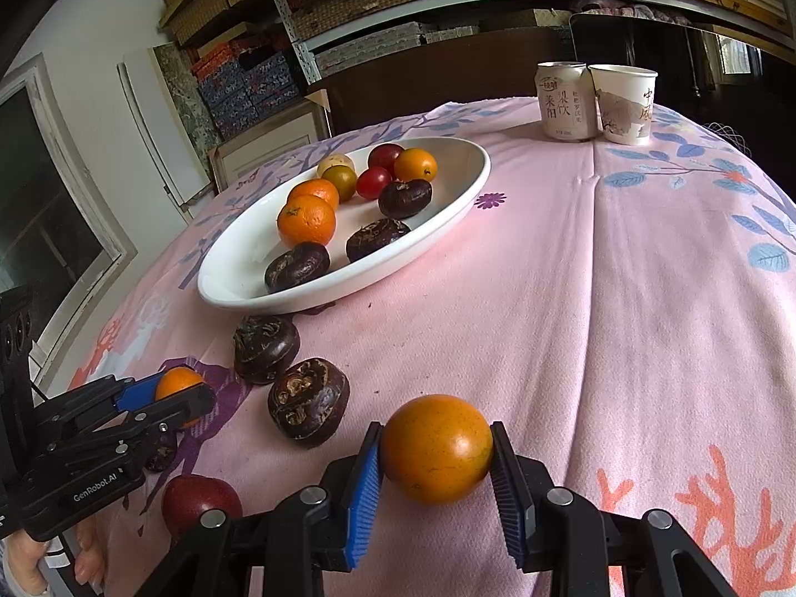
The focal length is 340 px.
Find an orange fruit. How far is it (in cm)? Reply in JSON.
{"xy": [436, 444], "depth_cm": 9.8}
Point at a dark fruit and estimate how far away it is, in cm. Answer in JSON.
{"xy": [310, 397], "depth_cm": 14.1}
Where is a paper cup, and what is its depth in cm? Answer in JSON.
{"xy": [625, 90], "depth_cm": 22.3}
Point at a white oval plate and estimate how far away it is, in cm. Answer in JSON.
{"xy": [230, 276], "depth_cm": 24.7}
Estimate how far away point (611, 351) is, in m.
0.138
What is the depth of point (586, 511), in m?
0.068
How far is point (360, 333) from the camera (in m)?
0.189
